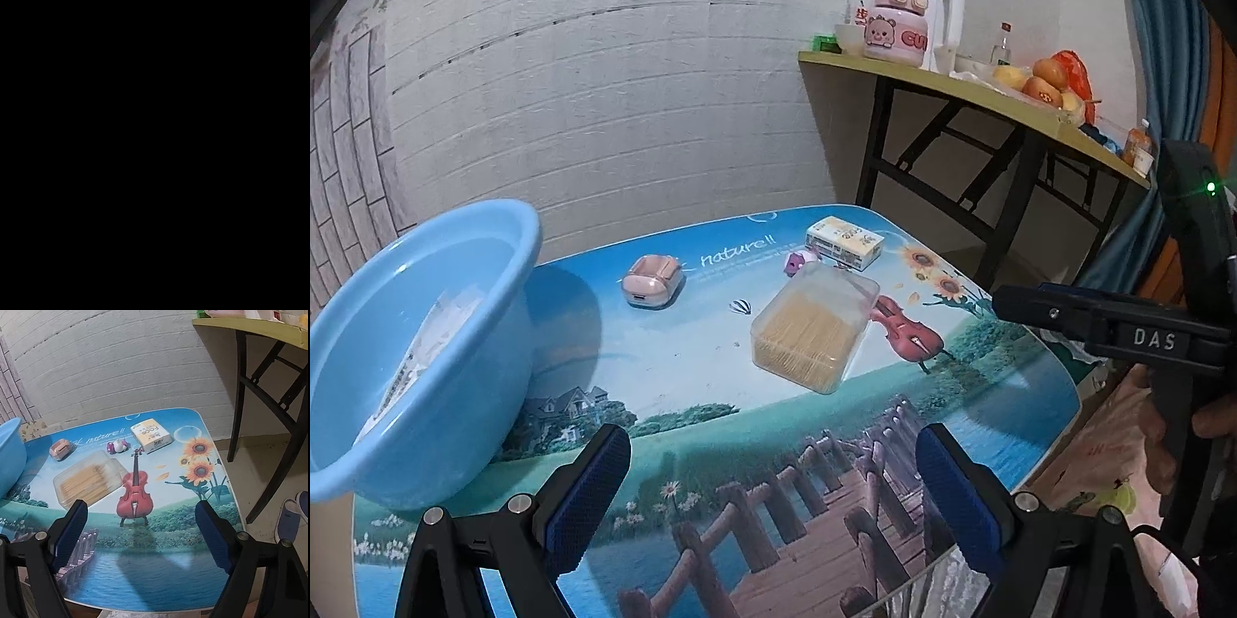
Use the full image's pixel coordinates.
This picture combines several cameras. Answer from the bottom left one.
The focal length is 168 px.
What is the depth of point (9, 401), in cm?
78.5
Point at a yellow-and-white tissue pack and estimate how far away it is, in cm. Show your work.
Location: (152, 436)
Opposite edges: (138, 441), (164, 428)
Span in pixels = sqrt((164 - 138)^2 + (441 - 428)^2) = 29 px
Physical span ≈ 4.8 cm
Depth = focal length * physical span / span in pixels = 168 * 4.8 / 29 = 27.8 cm
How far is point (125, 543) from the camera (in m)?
0.167
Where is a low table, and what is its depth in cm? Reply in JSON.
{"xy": [194, 582], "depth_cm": 11.8}
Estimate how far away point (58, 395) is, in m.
0.775
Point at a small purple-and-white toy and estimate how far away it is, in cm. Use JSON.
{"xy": [117, 447], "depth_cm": 27.5}
